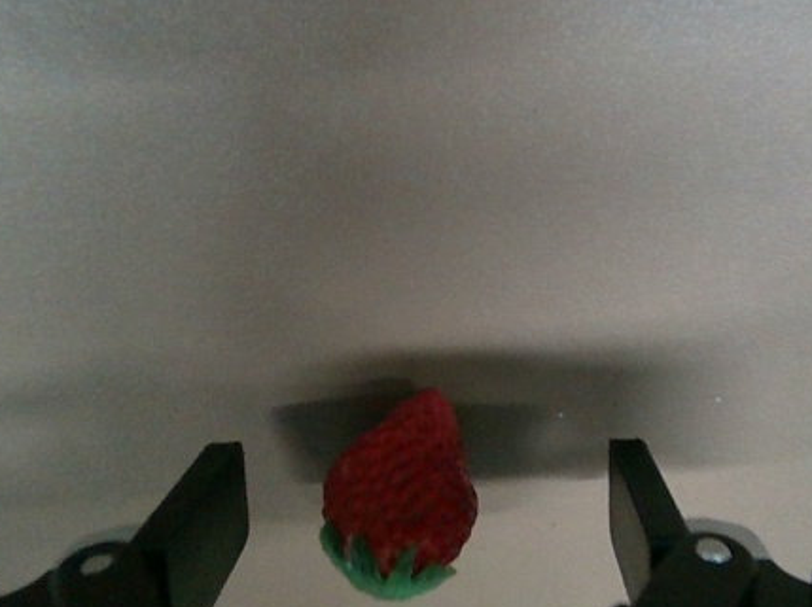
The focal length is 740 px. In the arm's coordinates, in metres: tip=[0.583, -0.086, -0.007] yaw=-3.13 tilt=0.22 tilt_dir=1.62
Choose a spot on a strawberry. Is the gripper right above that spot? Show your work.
Strawberry: pixel (402, 505)
Going straight down, the gripper lands at: (427, 464)
Error right in the image ≈ -0.004 m
Error up in the image ≈ 0.012 m (as if seen from straight overhead; perspective puts the point's pixel below the landing spot)
Image right, in the arm's axes = (cos(yaw), sin(yaw)) = (cos(-3.13), sin(-3.13)) = (-1.000, -0.012)
Image up, in the arm's axes = (-sin(yaw), cos(yaw)) = (0.012, -1.000)
Move = error right · image right + error up · image up = -0.004 · (-1.000, -0.012) + 0.012 · (0.012, -1.000) = (0.004, -0.012) m
New position = tip + move = (0.583, -0.086) + (0.004, -0.012) = (0.587, -0.098) m
Distance to move = √(0.004² + (-0.012)²) = 0.013 m
Lined up (within 0.02 m)? 0.013 < 0.02, so yes
